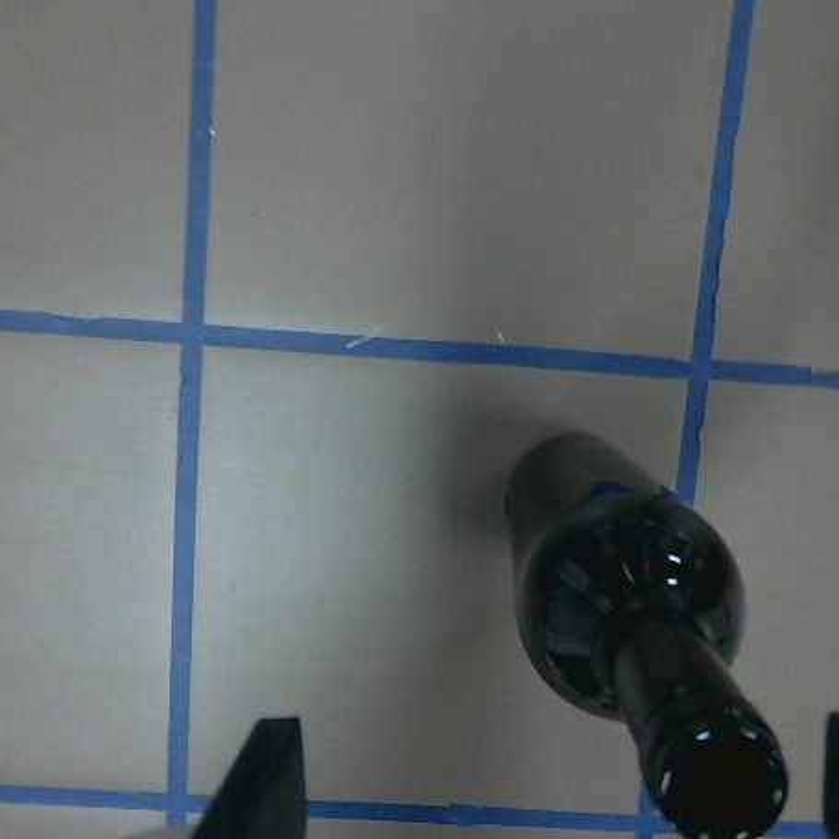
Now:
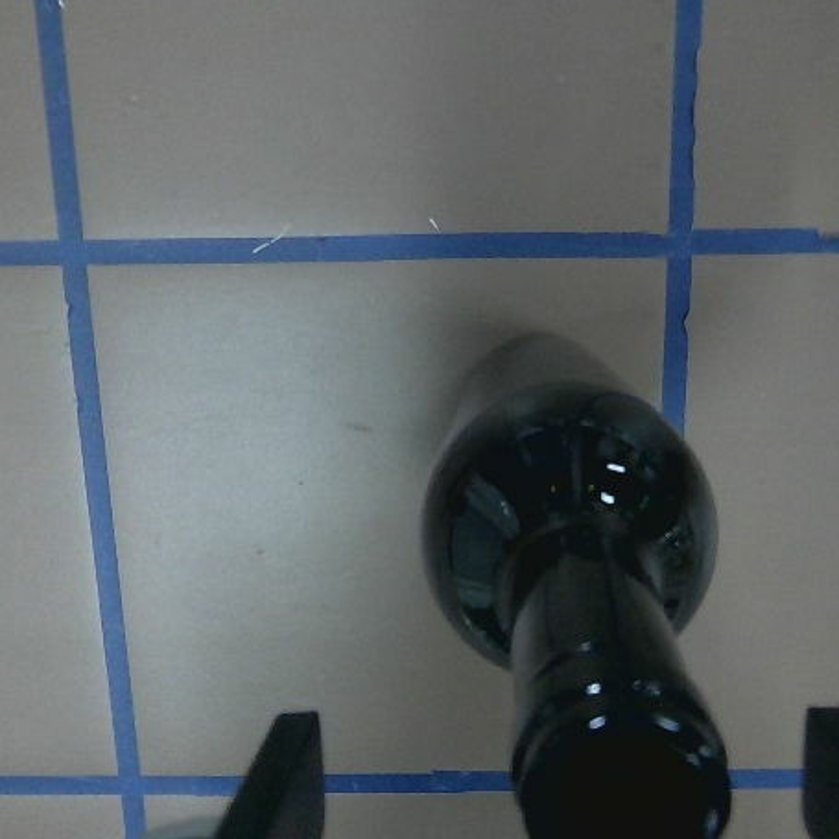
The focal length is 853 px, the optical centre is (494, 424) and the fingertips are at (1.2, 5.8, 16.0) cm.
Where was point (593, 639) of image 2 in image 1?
[688, 683]
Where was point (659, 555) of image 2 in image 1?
[711, 625]
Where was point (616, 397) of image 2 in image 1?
[667, 501]
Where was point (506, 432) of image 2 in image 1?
[588, 527]
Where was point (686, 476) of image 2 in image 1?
[725, 566]
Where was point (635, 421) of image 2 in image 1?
[685, 522]
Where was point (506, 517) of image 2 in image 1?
[592, 591]
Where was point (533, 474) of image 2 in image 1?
[612, 561]
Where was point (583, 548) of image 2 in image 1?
[660, 619]
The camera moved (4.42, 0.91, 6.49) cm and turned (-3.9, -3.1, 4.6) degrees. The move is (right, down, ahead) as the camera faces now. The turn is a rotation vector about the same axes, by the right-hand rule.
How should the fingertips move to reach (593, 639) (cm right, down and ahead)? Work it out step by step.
In image 1: (688, 683)
Lens distortion: small
Without the rotation = (688, 683) rotated by (3.9, 3.1, -4.6) degrees = (751, 606)
Shift in x = 751 − 593 = 158 px
Pixels from centre = 751 − 494 = 257 px
Depth = (focal length × move right − pixels from centre × move ahead) / shift = (853 × 4.42 − 257 × 6.49) / 158 = (3770.26 − 1667.93) / 158 = 2102.33 / 158 = 13.3 cm
Right of the camera = (x − centre x) × depth / focal length = (593 − 494) × 13.3 / 853 = 1.5 cm
Down from the camera = (y − centre y) × depth / focal length = (639 − 424) × 13.3 / 853 = 3.4 cm
From the fingertips = (right, down, depth) − fingertips = (1.5, 3.4, 13.3) − (1.2, 5.8, 16.0) = (0.3, -2.4, -2.7) cm
Would the fingertips close on that exact spot? no
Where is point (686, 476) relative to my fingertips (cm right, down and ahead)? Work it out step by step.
In image 1: (725, 566)
Lens distortion: small
Without the rotation = (725, 566) rotated by (3.9, 3.1, -4.6) degrees = (782, 488)
Shift in x = 782 − 686 = 96 px
Pixels from centre = 782 − 494 = 288 px
Depth = (focal length × move right − pixels from centre × move ahead) / shift = (853 × 4.42 − 288 × 6.49) / 96 = (3770.26 − 1869.12) / 96 = 1901.14 / 96 = 19.8 cm
Right of the camera = (x − centre x) × depth / focal length = (686 − 494) × 19.8 / 853 = 4.5 cm
Down from the camera = (y − centre y) × depth / focal length = (476 − 424) × 19.8 / 853 = 1.2 cm
From the fingertips = (right, down, depth) − fingertips = (4.5, 1.2, 19.8) − (1.2, 5.8, 16.0) = (3.3, -4.6, 3.8) cm
Would the fingertips close on that exact spot? no
